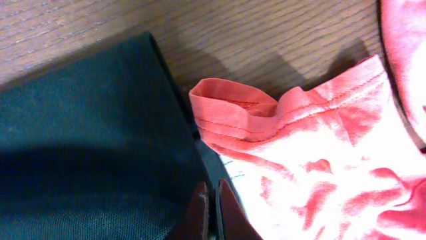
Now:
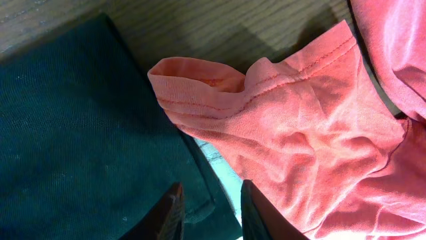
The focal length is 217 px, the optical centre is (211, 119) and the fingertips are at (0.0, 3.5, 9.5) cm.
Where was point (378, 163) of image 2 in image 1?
[401, 196]
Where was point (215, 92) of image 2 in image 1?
[249, 116]
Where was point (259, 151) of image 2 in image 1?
[285, 174]
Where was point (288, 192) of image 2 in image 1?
[308, 217]
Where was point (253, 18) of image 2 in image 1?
[287, 47]
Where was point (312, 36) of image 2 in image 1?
[343, 67]
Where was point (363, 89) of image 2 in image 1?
[390, 122]
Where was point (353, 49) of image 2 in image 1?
[383, 84]
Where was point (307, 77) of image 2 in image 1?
[336, 107]
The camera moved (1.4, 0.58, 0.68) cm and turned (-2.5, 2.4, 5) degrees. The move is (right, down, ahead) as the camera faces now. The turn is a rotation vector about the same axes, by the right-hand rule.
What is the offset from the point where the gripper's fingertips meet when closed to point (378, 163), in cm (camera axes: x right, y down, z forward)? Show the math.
Match in image 1: (401, 196)
Lens distortion: small
With the camera's turn undone = (401, 196) rotated by (2.5, -2.4, -5) degrees = (389, 167)
Shift in x = 389 − 378 = 11 px
Pixels from centre = 389 − 211 = 178 px
Depth = (focal length × move right − pixels from centre × move ahead) / shift = (217 × 1.4 − 178 × 0.68) / 11 = (303.8 − 121.04) / 11 = 182.76 / 11 = 16.6 cm
Right of the camera ≈ 13.0 cm
Down from the camera ≈ 3.5 cm
Offset = (right, down, depth) − fingertips = (13.0, 3.5, 16.6) − (0.0, 3.5, 9.5) = (13.0, 0.0, 7.1) cm
Between the fingers? no
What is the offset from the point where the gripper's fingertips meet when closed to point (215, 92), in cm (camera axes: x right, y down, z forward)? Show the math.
Match in image 1: (249, 116)
Lens distortion: small
With the camera's turn undone = (249, 116) rotated by (2.5, -2.4, -5) degrees = (239, 104)
Shift in x = 239 − 215 = 24 px
Pixels from centre = 239 − 211 = 28 px
Depth = (focal length × move right − pixels from centre × move ahead) / shift = (217 × 1.4 − 28 × 0.68) / 24 = (303.8 − 19.04) / 24 = 284.76 / 24 = 11.9 cm
Right of the camera = (x − centre x) × depth / focal length = (215 − 211) × 11.9 / 217 = 0.2 cm
Down from the camera = (y − centre y) × depth / focal length = (92 − 119) × 11.9 / 217 = -1.5 cm
Offset = (right, down, depth) − fingertips = (0.2, -1.5, 11.9) − (0.0, 3.5, 9.5) = (0.2, -5.0, 2.4) cm
Between the fingers? no
